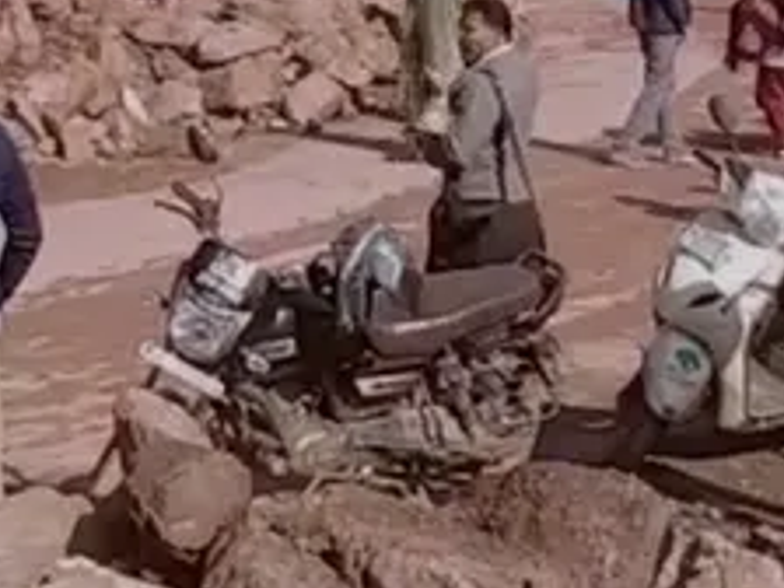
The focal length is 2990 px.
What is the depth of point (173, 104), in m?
18.781
